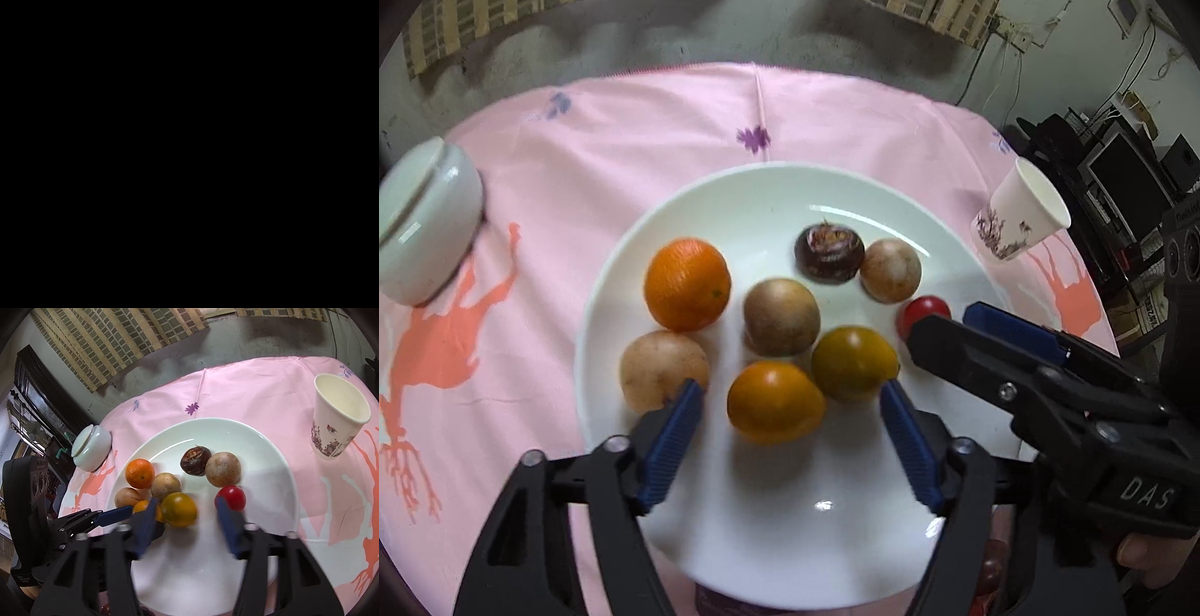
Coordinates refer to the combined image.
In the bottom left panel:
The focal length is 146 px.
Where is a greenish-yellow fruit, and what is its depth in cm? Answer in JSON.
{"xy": [178, 509], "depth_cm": 14.1}
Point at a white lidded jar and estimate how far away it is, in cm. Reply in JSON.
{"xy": [92, 450], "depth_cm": 31.5}
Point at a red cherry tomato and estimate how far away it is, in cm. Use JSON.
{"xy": [231, 497], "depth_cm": 13.1}
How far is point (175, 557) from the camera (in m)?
0.147
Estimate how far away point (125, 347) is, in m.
0.522
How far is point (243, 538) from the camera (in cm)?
7.3
